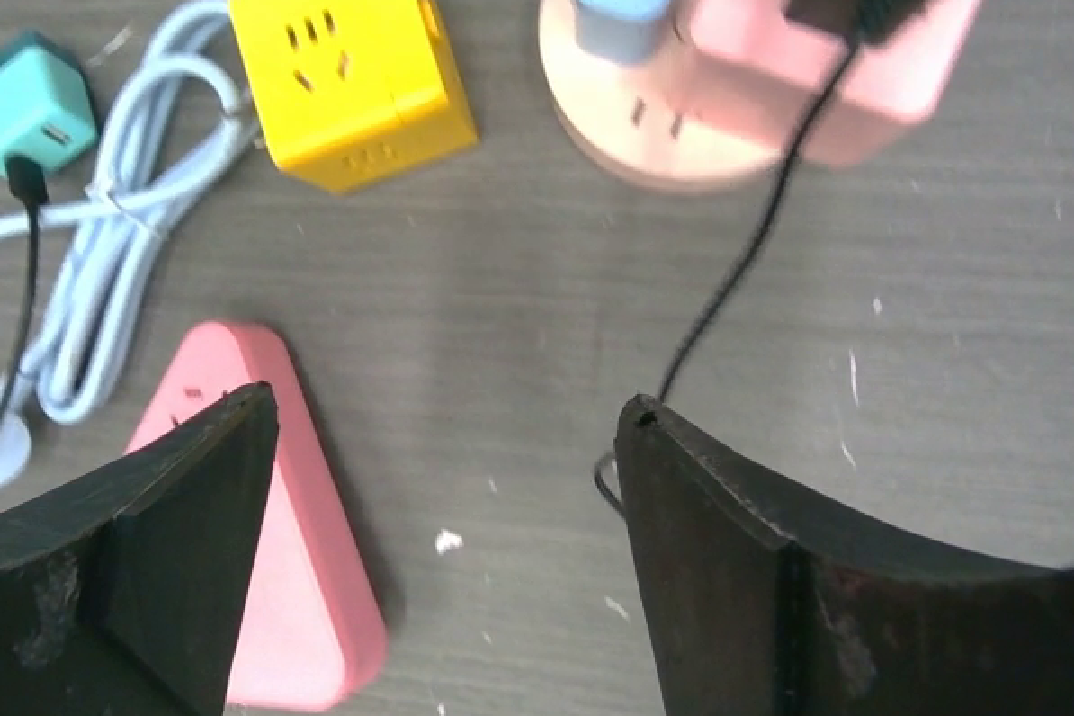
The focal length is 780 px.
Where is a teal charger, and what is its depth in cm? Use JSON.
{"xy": [26, 99], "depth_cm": 28.7}
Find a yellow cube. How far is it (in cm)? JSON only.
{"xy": [358, 96], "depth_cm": 23.5}
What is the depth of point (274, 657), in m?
0.252
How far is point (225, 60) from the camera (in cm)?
30.7
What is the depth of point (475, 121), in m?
0.288
